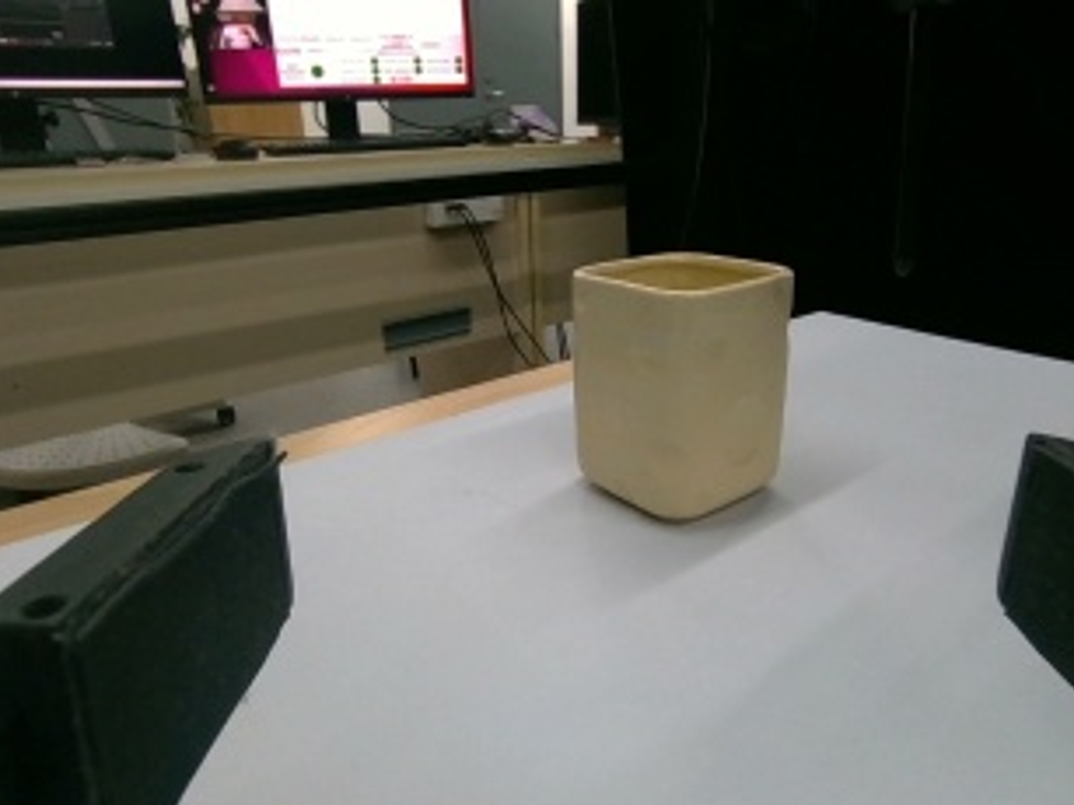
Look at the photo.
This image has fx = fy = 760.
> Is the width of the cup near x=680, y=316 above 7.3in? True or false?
false
